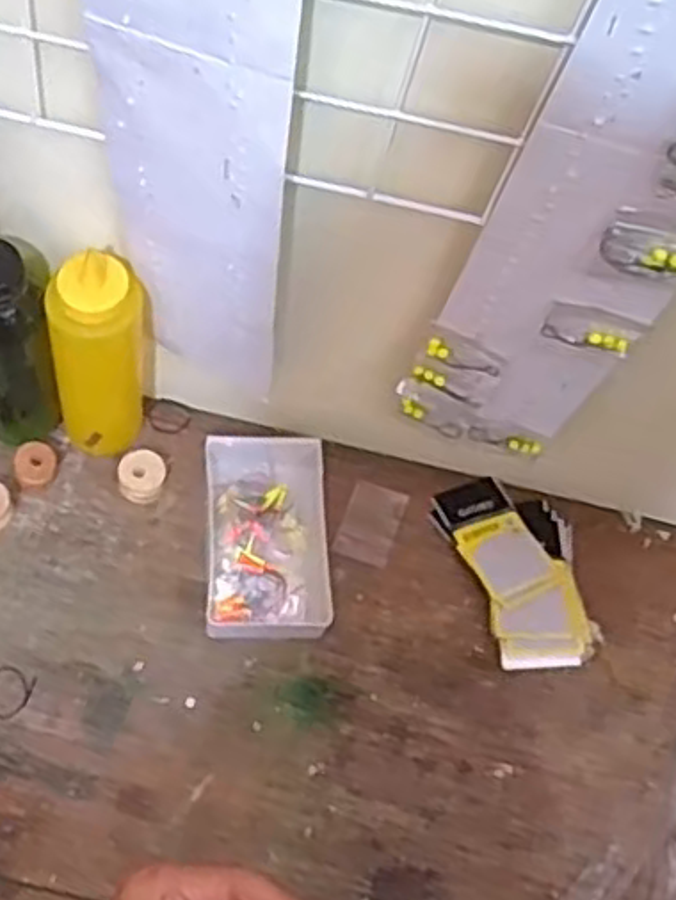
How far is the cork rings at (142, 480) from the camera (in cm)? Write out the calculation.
Edges: (142, 447), (142, 505)
Actual size ≈ 4.2 cm
Apparent size = 505 - 447 = 58 px
Focal length ≈ 1000 px
Depth = focal length * actual size / apparent size = 1000 * 4.2 / 58 = 72.4 cm
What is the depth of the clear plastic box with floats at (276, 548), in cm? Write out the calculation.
Edges: (267, 437), (269, 638)
Actual size ≈ 14.3 cm
Apparent size = sqrt((269 - 267)^2 + (638 - 437)^2) = 201 px
Depth = focal length * actual size / apparent size = 1000 * 14.3 / 201 = 71.1 cm
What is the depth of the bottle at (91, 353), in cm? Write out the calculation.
Edges: (89, 249), (112, 457)
Actual size ≈ 13.9 cm
Apparent size = sqrt((112 - 89)^2 + (457 - 249)^2) = 209 px
Depth = focal length * actual size / apparent size = 1000 * 13.9 / 209 = 66.5 cm
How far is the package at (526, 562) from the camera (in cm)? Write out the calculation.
Edges: (480, 478), (566, 668)
Actual size ≈ 14.8 cm
Apparent size = sqrt((566 - 480)^2 + (668 - 478)^2) = 209 px
Depth = focal length * actual size / apparent size = 1000 * 14.8 / 209 = 70.8 cm
